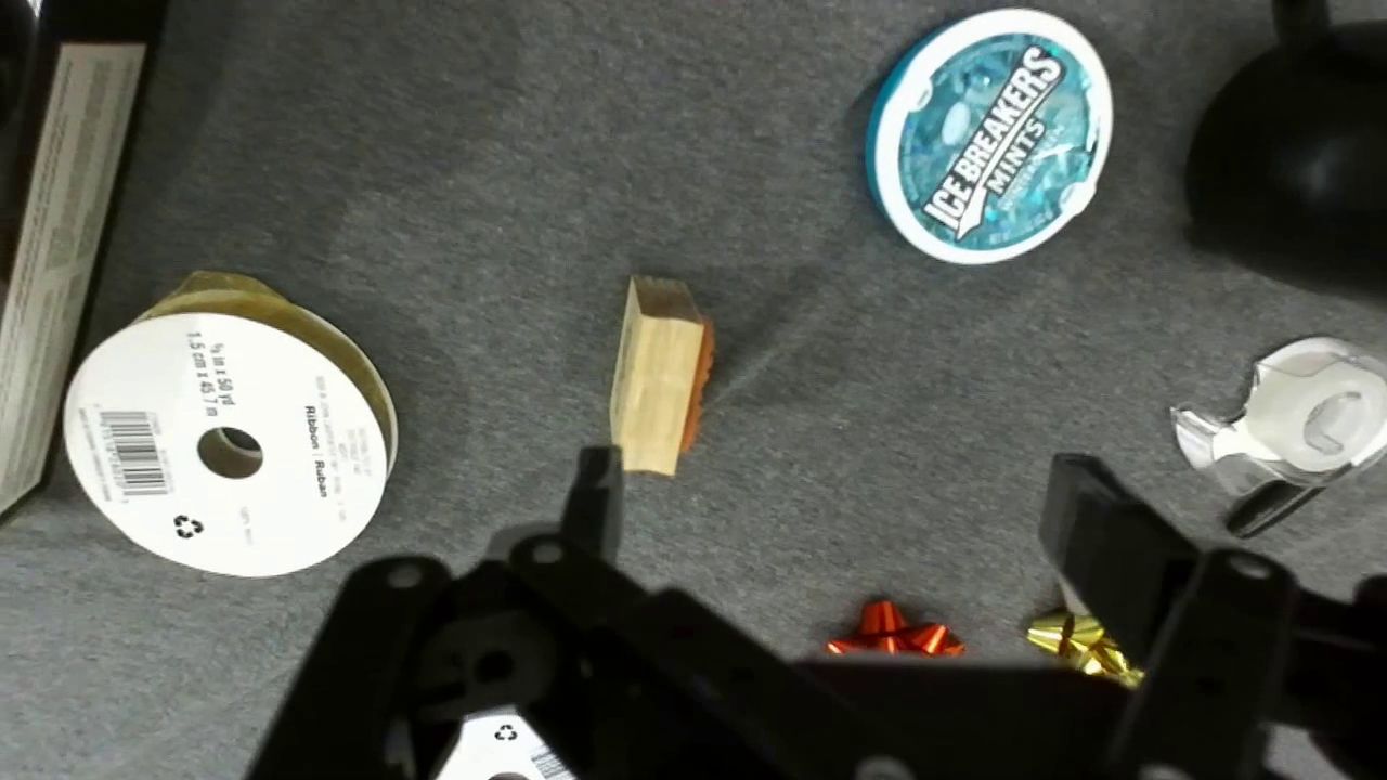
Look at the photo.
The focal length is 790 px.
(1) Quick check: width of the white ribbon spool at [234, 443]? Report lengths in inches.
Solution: 4.0 inches.
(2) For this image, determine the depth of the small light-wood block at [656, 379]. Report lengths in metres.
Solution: 0.238 metres.
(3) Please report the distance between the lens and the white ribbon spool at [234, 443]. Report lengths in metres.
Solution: 0.272 metres.
